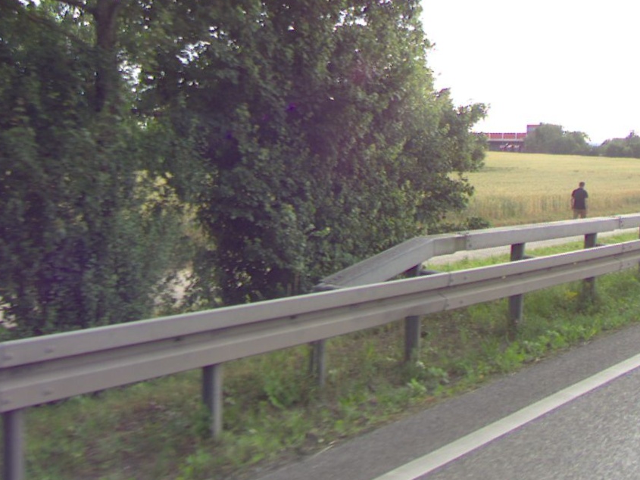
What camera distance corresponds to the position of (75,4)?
22.0ft

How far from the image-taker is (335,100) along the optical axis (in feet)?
27.3

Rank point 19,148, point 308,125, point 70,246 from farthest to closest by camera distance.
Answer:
1. point 308,125
2. point 70,246
3. point 19,148

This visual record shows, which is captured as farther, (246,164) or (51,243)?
(246,164)

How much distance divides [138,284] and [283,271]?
599 centimetres

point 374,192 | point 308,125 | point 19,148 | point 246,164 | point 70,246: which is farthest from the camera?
point 374,192

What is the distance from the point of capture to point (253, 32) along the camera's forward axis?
7228 millimetres

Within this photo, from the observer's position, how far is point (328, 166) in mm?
8645

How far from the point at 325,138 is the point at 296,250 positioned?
4.21 feet

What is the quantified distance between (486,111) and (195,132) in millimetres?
6111

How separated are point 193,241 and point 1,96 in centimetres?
271

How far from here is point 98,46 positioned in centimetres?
623

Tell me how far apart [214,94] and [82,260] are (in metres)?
2.64

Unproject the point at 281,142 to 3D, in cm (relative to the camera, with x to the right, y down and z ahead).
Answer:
(-43, -105, 853)

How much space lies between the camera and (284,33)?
8.18 meters

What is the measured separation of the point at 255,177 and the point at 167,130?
3.34 feet

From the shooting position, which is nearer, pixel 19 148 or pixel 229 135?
pixel 19 148

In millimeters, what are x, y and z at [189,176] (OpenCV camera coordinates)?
(-1208, -567, 6982)

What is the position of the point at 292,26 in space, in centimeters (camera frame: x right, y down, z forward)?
(-28, -226, 827)

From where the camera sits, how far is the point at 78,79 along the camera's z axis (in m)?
6.35

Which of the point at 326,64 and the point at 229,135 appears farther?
the point at 326,64

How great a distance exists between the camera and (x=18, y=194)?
5472mm

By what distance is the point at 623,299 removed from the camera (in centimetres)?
1041
